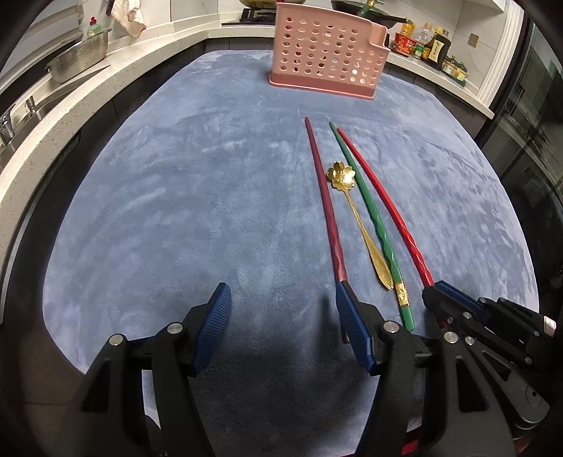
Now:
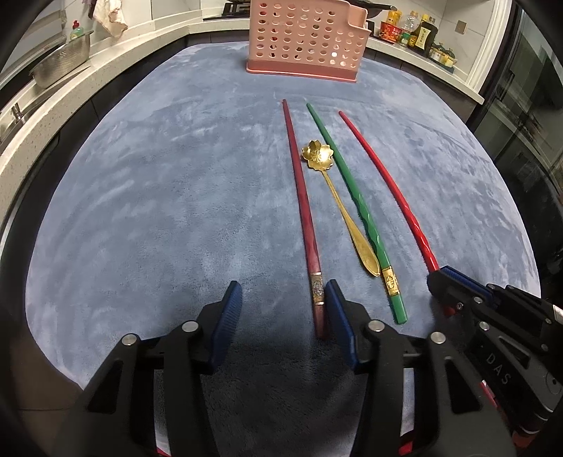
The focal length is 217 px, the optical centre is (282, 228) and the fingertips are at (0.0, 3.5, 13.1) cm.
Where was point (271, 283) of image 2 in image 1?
[300, 292]
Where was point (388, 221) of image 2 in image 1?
[402, 240]
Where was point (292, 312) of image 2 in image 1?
[318, 319]
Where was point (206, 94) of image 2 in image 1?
[232, 106]
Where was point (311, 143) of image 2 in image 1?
[336, 165]
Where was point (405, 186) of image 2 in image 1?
[418, 208]
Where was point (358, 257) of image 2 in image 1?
[374, 272]
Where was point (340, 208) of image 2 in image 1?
[360, 227]
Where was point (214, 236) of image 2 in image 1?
[249, 248]
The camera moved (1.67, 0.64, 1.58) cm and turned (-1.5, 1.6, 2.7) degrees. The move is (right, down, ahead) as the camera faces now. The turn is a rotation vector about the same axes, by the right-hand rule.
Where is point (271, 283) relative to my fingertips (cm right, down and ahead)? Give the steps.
In image 1: (300, 292)
Lens distortion: small
With the camera's turn undone = (300, 292) rotated by (1.5, -1.6, -2.7) degrees = (297, 285)
Disparity in x = 297 - 271 = 26 px
Pixels from centre = 297 - 282 = 15 px
Depth = (focal length · move right - pixels from centre · move ahead) / disparity = (217 · 1.67 - 15 · 1.58) / 26 = (362.39 - 23.7) / 26 = 338.69 / 26 = 13.0 cm
Right of the camera = (x - centre x) · depth / focal length = (271 - 282) · 13.0 / 217 = -0.7 cm
Down from the camera = (y - centre y) · depth / focal length = (283 - 228) · 13.0 / 217 = 3.3 cm
Offset = (right, down, depth) - fingertips = (-0.7, 3.3, 13.0) - (0.0, 3.5, 13.1) = (-0.7, -0.2, -0.1) cm
Between the fingers? yes
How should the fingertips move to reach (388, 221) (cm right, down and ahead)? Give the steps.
In image 1: (402, 240)
Lens distortion: too large to triangulate
Depth ≈ 15.6 cm
Right of the camera ≈ 8.4 cm
Down from the camera ≈ -0.6 cm
Offset = (right, down, depth) - fingertips = (8.4, -0.6, 15.6) - (0.0, 3.5, 13.1) = (8.4, -4.1, 2.5) cm
Between the fingers? no
